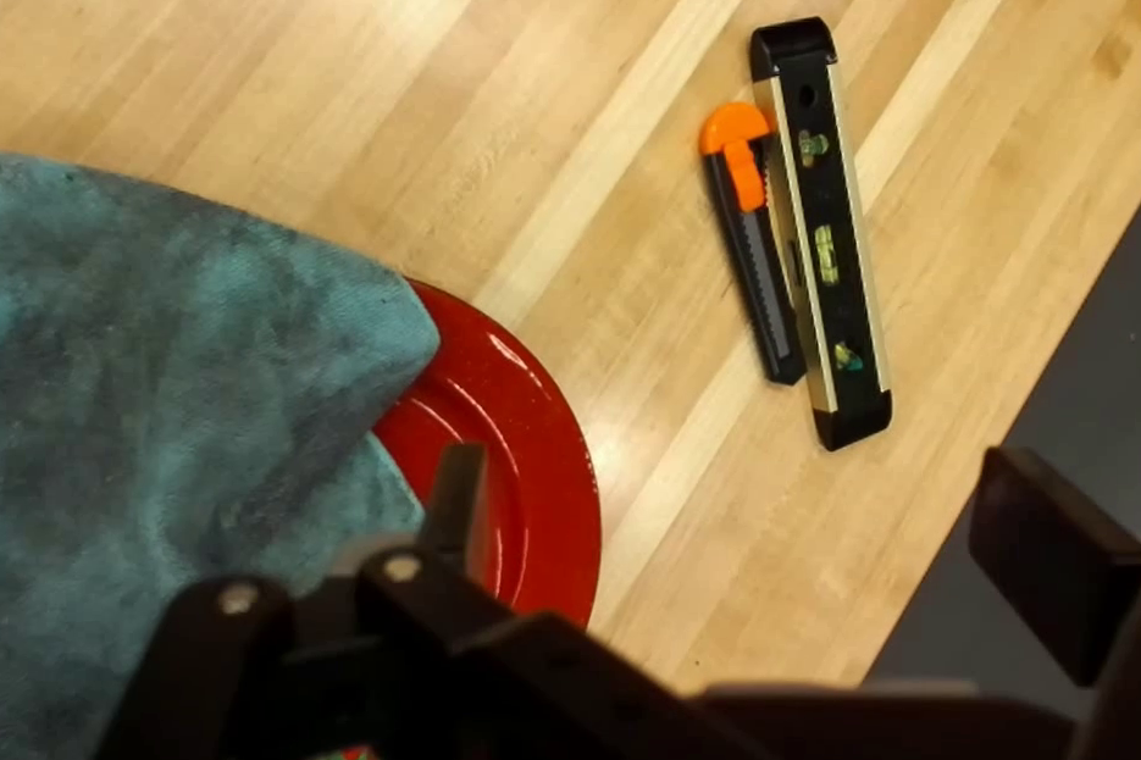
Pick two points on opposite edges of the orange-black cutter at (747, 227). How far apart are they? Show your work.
Physical size ≈ 14.2 cm
Edges: (730, 104), (770, 379)
Size in the image = √((770 − 730)² + (379 − 104)²) = 278 px
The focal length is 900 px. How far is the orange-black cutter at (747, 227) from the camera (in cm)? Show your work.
Distance from the camera = focal length × physical size ÷ size in the image = 900 × 14.2 ÷ 278 = 46.0 cm
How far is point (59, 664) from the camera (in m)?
0.318
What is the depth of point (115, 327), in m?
0.330
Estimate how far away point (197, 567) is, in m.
0.335
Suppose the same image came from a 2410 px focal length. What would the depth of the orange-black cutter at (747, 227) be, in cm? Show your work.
Distance from the camera = focal length × physical size ÷ size in the image = 2410 × 14.2 ÷ 278 = 123.1 cm
